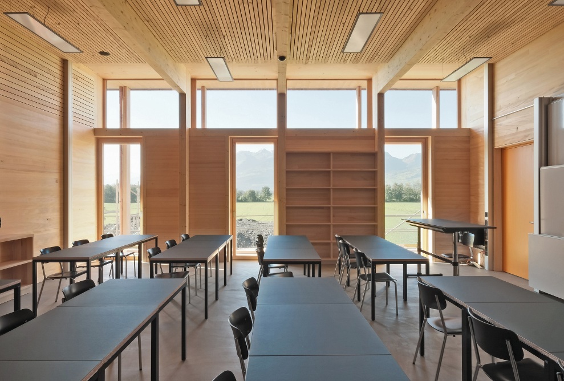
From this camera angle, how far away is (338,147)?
7.69 metres

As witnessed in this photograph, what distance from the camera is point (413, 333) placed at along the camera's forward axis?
144 inches

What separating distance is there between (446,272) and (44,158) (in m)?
8.71

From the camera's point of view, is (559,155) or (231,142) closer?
(559,155)

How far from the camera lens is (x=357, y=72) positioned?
7605 mm

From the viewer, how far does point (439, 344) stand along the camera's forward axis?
135 inches

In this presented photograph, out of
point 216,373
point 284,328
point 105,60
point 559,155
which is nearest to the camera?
point 284,328

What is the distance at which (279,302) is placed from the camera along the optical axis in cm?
252

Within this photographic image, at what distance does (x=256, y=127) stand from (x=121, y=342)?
21.6 feet

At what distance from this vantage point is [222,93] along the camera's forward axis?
809cm

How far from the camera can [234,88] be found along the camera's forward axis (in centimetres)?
809

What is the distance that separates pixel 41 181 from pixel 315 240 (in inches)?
236

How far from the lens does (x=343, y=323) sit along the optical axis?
2086 millimetres

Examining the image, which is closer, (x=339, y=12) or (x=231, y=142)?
(x=339, y=12)

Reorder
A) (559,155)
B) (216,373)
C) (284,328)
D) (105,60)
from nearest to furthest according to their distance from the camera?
(284,328) → (216,373) → (559,155) → (105,60)

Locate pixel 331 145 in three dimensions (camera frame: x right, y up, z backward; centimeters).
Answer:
(124, 115, -769)

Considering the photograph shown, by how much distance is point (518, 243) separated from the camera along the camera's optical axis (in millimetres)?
6258

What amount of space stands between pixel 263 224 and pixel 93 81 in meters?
5.52

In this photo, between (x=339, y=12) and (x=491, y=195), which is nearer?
(x=339, y=12)

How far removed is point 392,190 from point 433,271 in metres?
2.24

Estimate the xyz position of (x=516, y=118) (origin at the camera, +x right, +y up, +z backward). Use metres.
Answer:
(4.71, 1.44, -6.09)

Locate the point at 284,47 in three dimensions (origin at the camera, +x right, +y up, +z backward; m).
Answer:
(0.05, 2.54, -5.40)

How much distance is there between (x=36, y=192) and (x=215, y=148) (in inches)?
147
